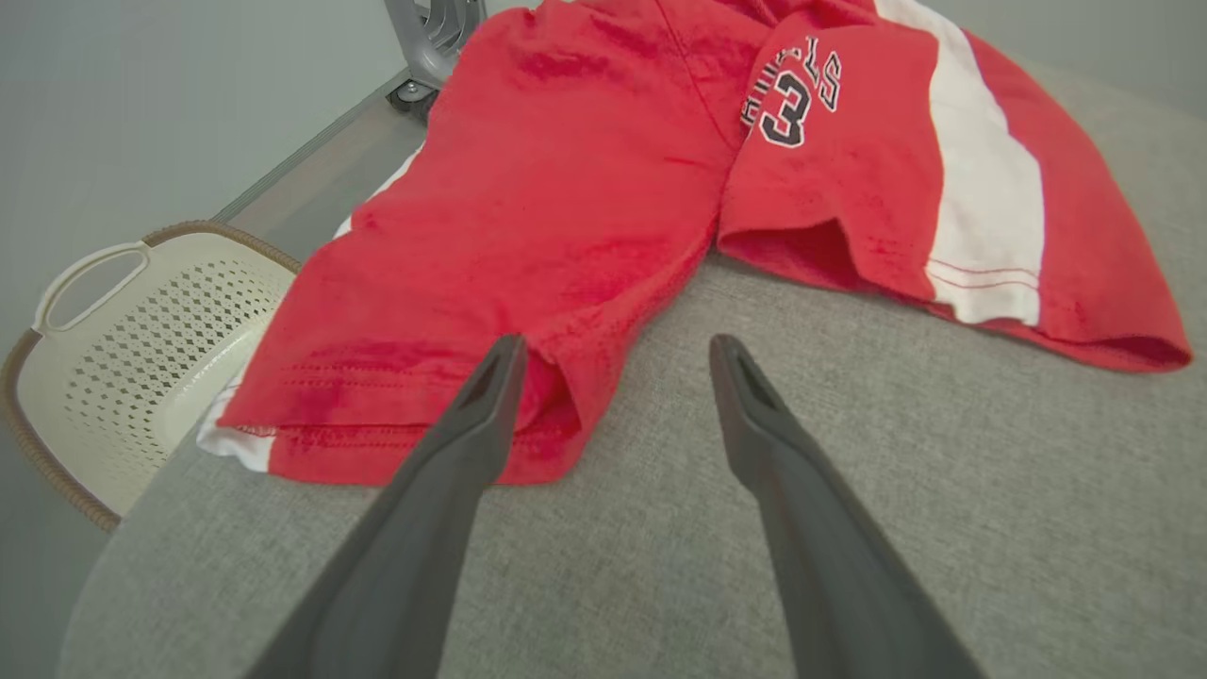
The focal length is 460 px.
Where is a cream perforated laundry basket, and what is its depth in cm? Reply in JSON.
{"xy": [131, 349], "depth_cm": 47.5}
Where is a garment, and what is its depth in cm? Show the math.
Pixel: (603, 207)
Edge pixels: (291, 287), (1093, 143)
Apparent size = sqrt((1093 - 291)^2 + (287 - 143)^2) = 815 px
True size ≈ 30.0 cm
Distance from the camera = focal length * true size / apparent size = 460 * 30.0 / 815 = 16.9 cm
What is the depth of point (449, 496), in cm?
6.9
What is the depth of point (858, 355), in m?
0.14
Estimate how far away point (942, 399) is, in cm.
13.3
